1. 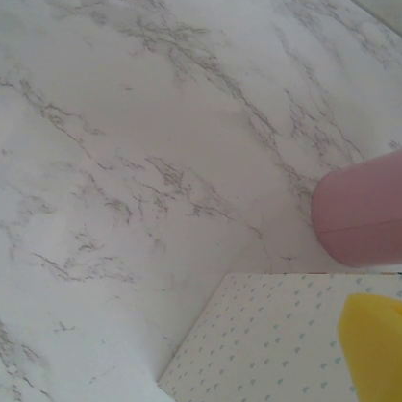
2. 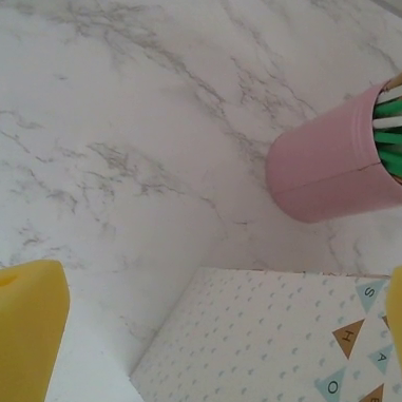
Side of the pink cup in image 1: right.
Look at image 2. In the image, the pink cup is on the right.
